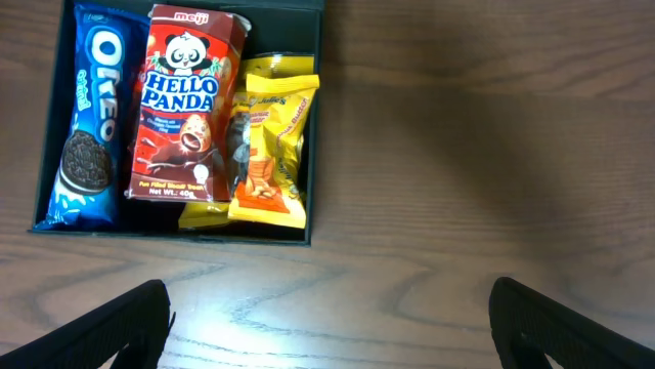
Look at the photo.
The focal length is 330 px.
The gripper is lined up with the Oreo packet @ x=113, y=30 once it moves 16.1cm left and 7.3cm up.
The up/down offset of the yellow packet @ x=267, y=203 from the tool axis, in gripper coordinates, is 4.2cm down.
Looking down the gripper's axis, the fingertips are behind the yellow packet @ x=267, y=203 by 14.1cm.
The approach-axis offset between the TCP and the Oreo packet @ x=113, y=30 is 20.1cm.
